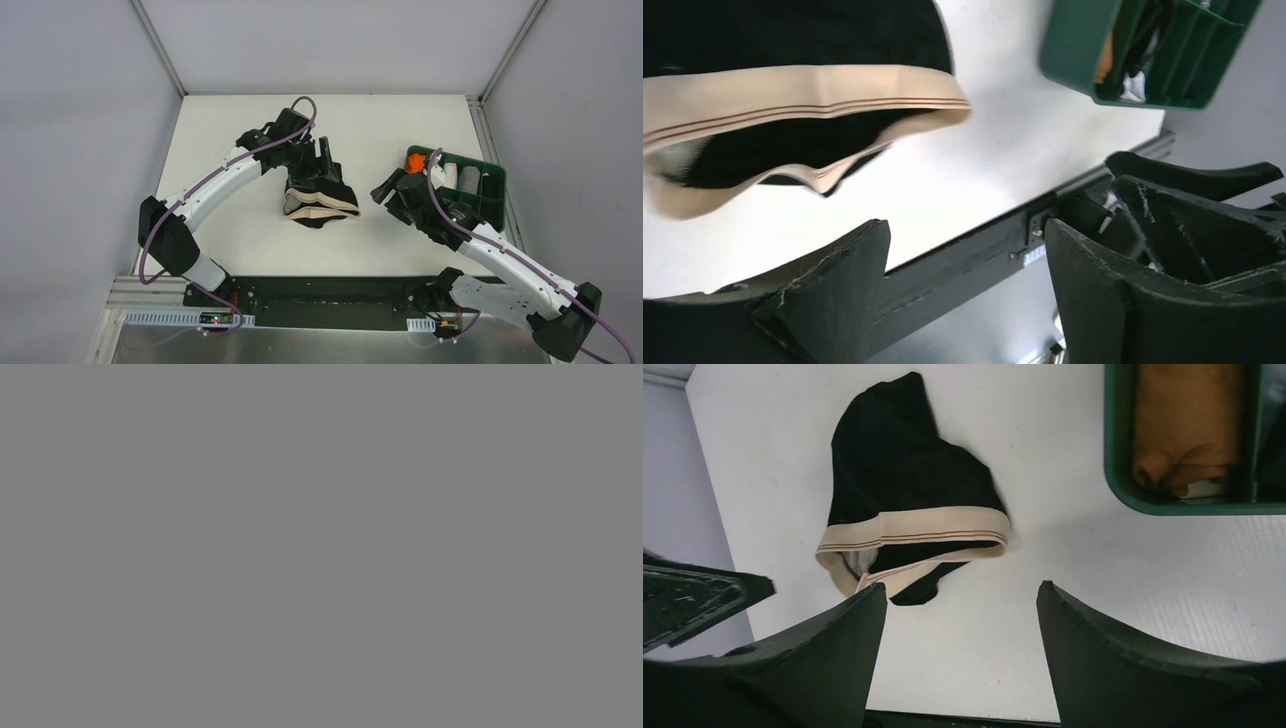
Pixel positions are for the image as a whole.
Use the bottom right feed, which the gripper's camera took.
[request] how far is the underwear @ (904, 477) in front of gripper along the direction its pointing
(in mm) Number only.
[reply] 199
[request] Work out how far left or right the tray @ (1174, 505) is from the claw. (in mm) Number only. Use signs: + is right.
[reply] +109
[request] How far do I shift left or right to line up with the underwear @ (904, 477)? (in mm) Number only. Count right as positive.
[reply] -60
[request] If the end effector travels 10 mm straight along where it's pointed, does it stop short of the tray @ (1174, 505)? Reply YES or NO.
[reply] YES.
